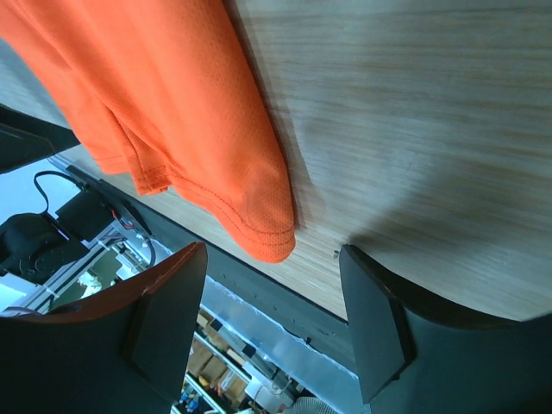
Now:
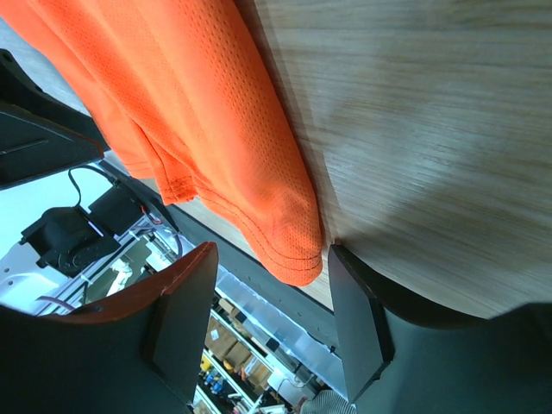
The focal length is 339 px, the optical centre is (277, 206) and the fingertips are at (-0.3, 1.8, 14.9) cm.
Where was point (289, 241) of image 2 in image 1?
[263, 215]
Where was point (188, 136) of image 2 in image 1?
[162, 121]
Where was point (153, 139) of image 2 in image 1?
[127, 125]
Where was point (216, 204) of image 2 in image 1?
[191, 192]
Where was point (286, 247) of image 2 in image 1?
[260, 222]
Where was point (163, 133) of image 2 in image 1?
[137, 119]
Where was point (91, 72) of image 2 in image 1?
[65, 56]
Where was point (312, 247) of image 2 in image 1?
[285, 220]
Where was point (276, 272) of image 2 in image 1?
[250, 250]
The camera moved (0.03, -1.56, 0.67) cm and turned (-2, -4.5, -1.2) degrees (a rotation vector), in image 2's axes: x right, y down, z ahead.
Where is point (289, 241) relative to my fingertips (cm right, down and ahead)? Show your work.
Match in image 1: (263, 215)
Lens distortion: small
With the camera's turn undone = (263, 215) rotated by (2, 4.5, 1.2) degrees = (290, 203)
Disparity in y = 203 - 241 = -38 px
Pixels from centre = 203 - 206 = -3 px
Depth = (focal length * move down - pixels from centre * move ahead) / disparity = (339 * (-1.56) - (-3) * 0.67) / (-38) = (-528.84 - (-2.01)) / (-38) = -526.83 / (-38) = 13.9 cm
Right of the camera = (x - centre x) * depth / focal length = (289 - 277) * 13.9 / 339 = 0.5 cm
Down from the camera = (y - centre y) * depth / focal length = (241 - 206) * 13.9 / 339 = 1.4 cm
From the fingertips = (right, down, depth) - fingertips = (0.5, 1.4, 13.9) - (-0.3, 1.8, 14.9) = (0.8, -0.4, -1.0) cm
If I closed now, would that point be between the fingertips? maybe
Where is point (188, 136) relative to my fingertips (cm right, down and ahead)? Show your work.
Match in image 1: (162, 121)
Lens distortion: small
With the camera's turn undone = (162, 121) rotated by (2, 4.5, 1.2) degrees = (192, 108)
Disparity in y = 108 - 136 = -28 px
Pixels from centre = 108 - 206 = -98 px
Depth = (focal length * move down - pixels from centre * move ahead) / disparity = (339 * (-1.56) - (-98) * 0.67) / (-28) = (-528.84 - (-65.66)) / (-28) = -463.18 / (-28) = 16.5 cm
Right of the camera = (x - centre x) * depth / focal length = (188 - 277) * 16.5 / 339 = -4.3 cm
Down from the camera = (y - centre y) * depth / focal length = (136 - 206) * 16.5 / 339 = -3.4 cm
From the fingertips = (right, down, depth) - fingertips = (-4.3, -3.4, 16.5) - (-0.3, 1.8, 14.9) = (-4.0, -5.2, 1.6) cm
If I closed now, would that point be between the fingertips? no
